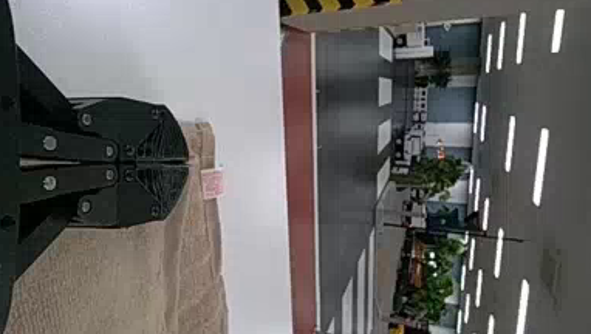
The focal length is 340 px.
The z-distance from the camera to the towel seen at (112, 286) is 0.2 m.
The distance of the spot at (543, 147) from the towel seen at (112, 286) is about 6.4 m.
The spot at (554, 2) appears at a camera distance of 1.9 m.
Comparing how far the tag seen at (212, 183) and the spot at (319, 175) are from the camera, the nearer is the tag seen at (212, 183).
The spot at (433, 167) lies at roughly 8.7 m from the camera.
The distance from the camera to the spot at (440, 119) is 13.1 m.
